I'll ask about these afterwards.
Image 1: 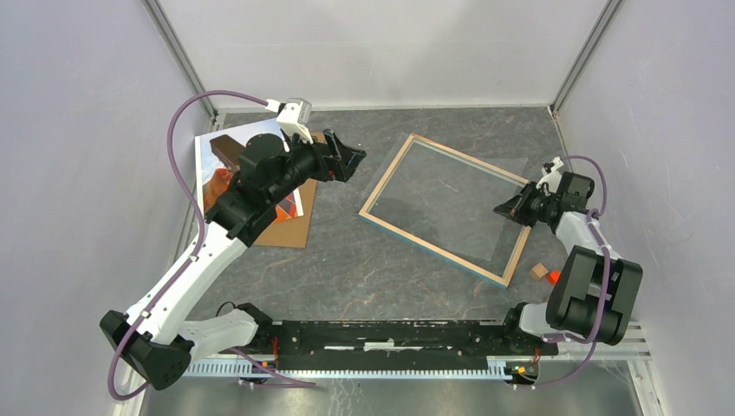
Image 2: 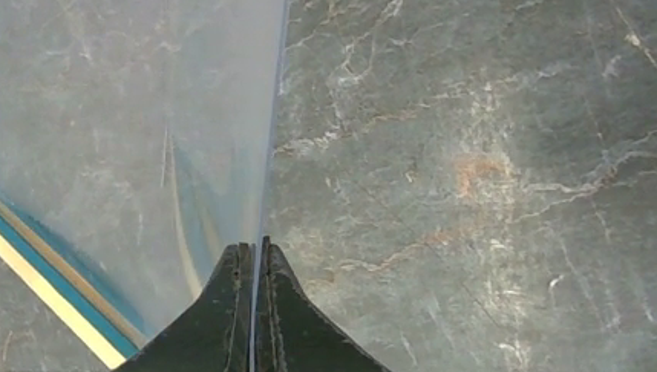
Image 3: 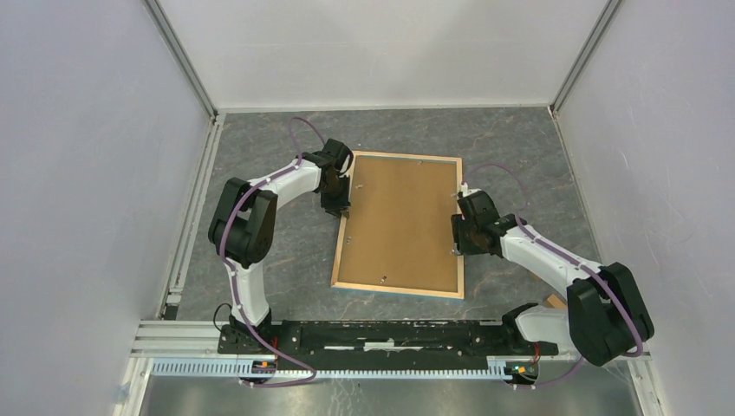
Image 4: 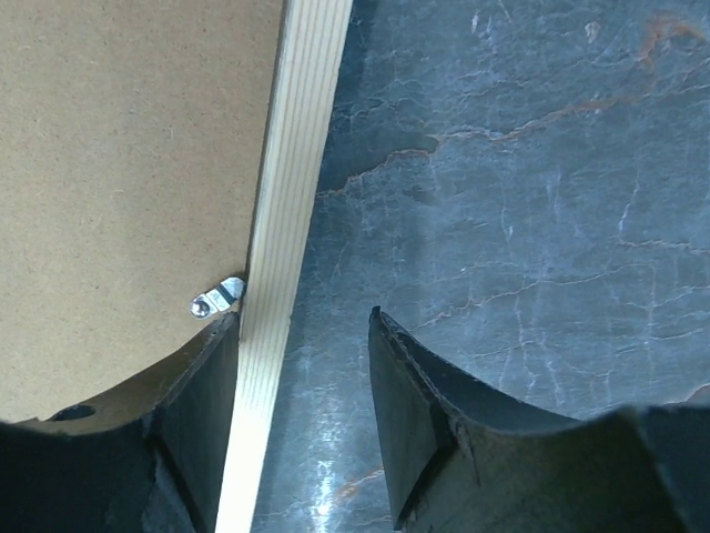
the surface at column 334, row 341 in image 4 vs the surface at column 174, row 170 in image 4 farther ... the surface at column 334, row 341 in image 4
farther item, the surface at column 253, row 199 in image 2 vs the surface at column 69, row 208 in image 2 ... the surface at column 69, row 208 in image 2
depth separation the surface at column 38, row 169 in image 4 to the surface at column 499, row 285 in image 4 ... 4.0cm
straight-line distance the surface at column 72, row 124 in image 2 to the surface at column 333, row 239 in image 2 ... 16.1cm
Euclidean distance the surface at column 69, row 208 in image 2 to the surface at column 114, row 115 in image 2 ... 7.2cm
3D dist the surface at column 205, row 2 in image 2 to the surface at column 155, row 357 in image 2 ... 18.9cm
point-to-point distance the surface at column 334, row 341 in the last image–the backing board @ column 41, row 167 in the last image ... 11.0cm
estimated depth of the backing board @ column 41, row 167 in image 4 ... 13.1cm
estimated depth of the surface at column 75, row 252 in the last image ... 14.3cm
